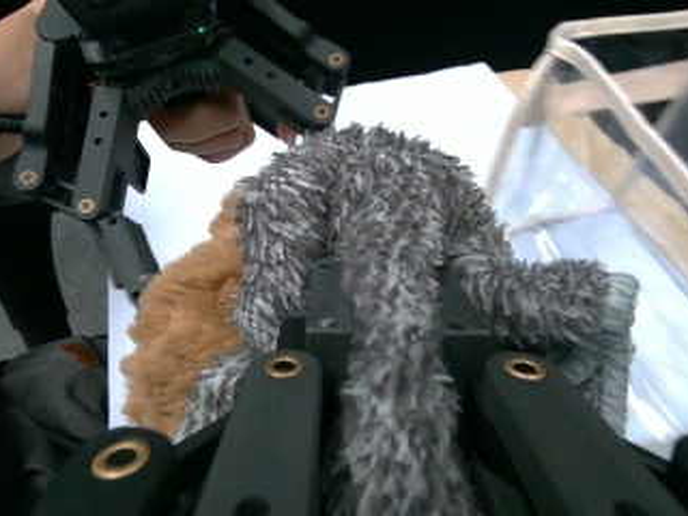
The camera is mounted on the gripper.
> Where along the depth axis is pixel (454, 426), counting from the camera?
a. 10.1 cm
b. 6.8 cm
b
> Camera-to-grey fuzzy cloth at (392, 248) range?
a. 2.2 cm
b. 8.5 cm
c. 4.3 cm
b
> I need the actual distance from the grey fuzzy cloth at (392, 248) to pixel (261, 327), not the on-screen one.
a. 4.6 cm
b. 3.0 cm
c. 2.0 cm
d. 1.4 cm
b
> i need the depth for pixel (325, 76)
a. 27.5 cm
b. 19.1 cm
b
> Say which is nearer to the lens: pixel (52, 265) or pixel (536, 366).
a. pixel (52, 265)
b. pixel (536, 366)
b
> I want to know how far pixel (261, 327) is from the camera.
a. 15.4 cm
b. 25.6 cm
c. 42.6 cm
d. 9.2 cm
d
